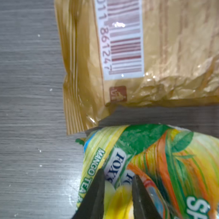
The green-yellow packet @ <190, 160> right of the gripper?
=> yes
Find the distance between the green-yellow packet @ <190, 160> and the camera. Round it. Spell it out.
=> eight centimetres
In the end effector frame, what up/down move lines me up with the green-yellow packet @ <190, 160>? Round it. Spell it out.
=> up by three centimetres
